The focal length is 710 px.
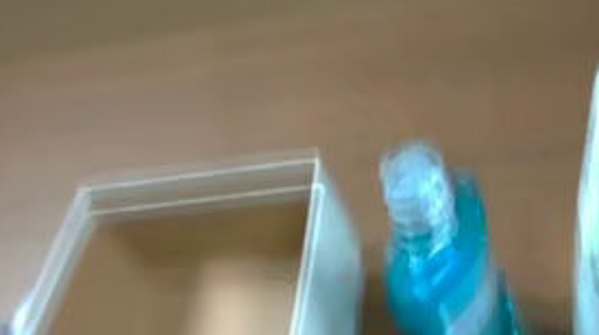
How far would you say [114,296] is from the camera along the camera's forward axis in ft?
1.744

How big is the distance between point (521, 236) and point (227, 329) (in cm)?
21.7

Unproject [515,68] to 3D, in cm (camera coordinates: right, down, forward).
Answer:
(18.1, -8.3, 58.1)

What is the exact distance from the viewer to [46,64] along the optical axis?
842 millimetres

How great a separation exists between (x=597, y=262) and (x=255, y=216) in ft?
0.836

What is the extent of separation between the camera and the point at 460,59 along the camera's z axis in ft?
1.999

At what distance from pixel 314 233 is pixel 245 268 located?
0.448 feet

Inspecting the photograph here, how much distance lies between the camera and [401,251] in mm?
364

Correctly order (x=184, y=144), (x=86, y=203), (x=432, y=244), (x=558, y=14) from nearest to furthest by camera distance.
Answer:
1. (x=432, y=244)
2. (x=86, y=203)
3. (x=558, y=14)
4. (x=184, y=144)

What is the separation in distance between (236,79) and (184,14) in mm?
129

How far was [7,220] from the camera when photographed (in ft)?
2.239

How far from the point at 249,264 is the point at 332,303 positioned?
118mm

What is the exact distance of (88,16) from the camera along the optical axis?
2.632ft

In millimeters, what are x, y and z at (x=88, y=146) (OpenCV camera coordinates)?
(-209, -22, 714)

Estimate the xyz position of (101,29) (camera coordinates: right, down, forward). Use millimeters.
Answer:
(-228, -161, 816)

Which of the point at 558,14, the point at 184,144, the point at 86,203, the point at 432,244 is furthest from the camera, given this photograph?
the point at 184,144

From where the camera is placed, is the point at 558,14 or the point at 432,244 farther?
the point at 558,14

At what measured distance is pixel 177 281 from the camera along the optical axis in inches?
22.21

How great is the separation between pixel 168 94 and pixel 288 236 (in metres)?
0.270

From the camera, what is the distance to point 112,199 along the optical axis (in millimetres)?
516

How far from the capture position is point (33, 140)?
752 mm

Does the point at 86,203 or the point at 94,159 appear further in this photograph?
the point at 94,159
